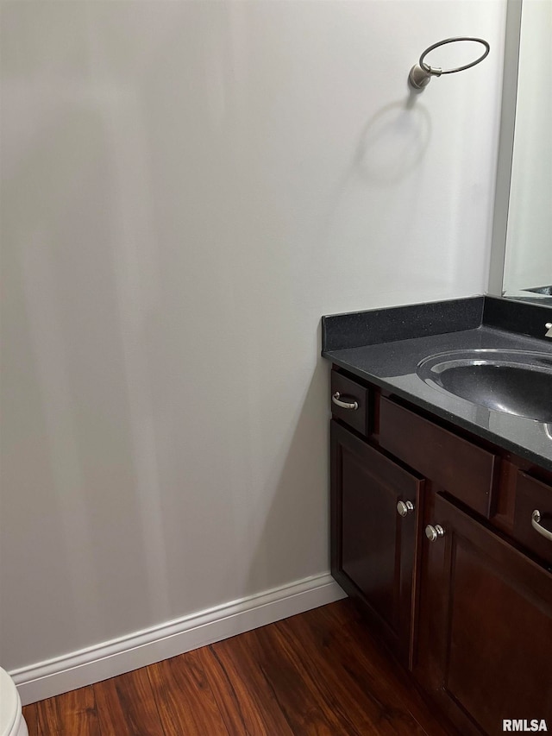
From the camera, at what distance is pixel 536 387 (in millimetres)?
1485

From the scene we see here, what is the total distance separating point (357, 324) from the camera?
1679 mm

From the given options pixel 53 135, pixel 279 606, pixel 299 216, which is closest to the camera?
pixel 53 135

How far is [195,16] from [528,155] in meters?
1.02

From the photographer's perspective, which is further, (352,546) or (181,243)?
(352,546)

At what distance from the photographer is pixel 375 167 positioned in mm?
1598

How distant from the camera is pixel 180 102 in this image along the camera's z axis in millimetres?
1360

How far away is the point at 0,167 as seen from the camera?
1.24 metres

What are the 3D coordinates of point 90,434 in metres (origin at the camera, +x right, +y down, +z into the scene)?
(-0.47, 0.17, 1.47)

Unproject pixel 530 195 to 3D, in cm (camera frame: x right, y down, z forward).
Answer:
(75, -51, 172)

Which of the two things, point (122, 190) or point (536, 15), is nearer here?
point (122, 190)

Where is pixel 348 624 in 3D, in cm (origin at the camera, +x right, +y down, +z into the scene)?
(23, 80, 181)

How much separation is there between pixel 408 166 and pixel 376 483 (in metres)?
0.89

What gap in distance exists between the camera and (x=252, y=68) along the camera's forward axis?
55.4 inches

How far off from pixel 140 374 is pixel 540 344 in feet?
3.66

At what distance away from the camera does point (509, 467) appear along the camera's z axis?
108 cm

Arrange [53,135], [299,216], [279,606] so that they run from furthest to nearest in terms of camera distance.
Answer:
1. [279,606]
2. [299,216]
3. [53,135]

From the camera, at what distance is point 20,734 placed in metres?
1.04

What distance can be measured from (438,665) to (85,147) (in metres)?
1.44

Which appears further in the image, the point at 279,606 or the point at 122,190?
the point at 279,606

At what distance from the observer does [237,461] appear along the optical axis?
166 cm

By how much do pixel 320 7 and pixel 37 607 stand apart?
1695 millimetres

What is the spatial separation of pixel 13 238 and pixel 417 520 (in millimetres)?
1125
